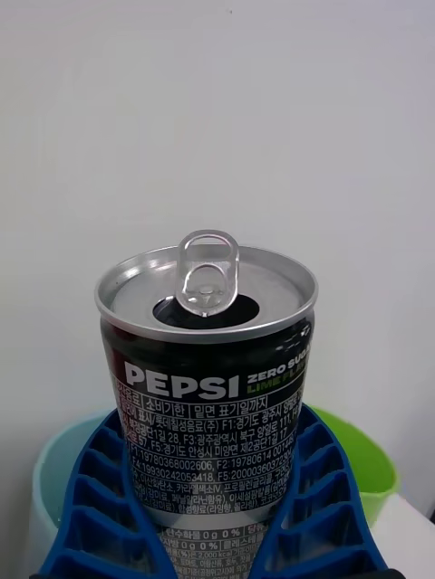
- If you measured from the camera, would the point at (x=372, y=115) or the point at (x=37, y=158) be closer?
a. the point at (x=37, y=158) b. the point at (x=372, y=115)
- a
- If you measured from the camera, would the point at (x=422, y=131) or the point at (x=194, y=124) be closer?
a. the point at (x=194, y=124) b. the point at (x=422, y=131)
- a
- If you measured from the camera, would the point at (x=373, y=425) or the point at (x=275, y=170) be closer?
a. the point at (x=373, y=425) b. the point at (x=275, y=170)
- b
- What is the distance between the point at (x=372, y=115) and the point at (x=194, y=124), measured point to point?
a. 123 mm b. 400 mm c. 68 mm d. 222 mm
- d
